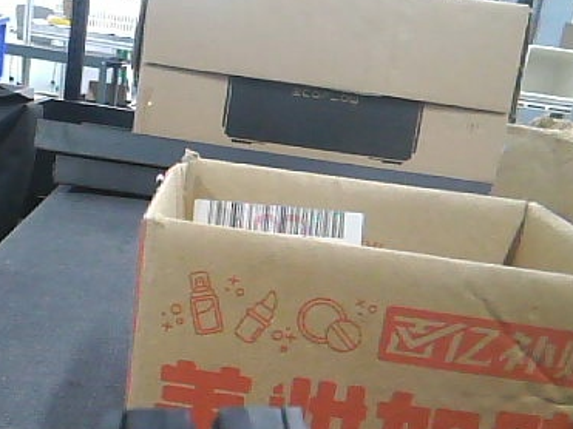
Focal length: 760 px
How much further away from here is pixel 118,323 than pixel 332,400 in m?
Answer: 0.244m
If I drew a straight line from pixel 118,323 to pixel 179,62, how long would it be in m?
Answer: 0.416m
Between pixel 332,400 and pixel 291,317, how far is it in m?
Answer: 0.041m
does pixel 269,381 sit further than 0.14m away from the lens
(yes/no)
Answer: Yes
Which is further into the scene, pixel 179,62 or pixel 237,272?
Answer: Pixel 179,62
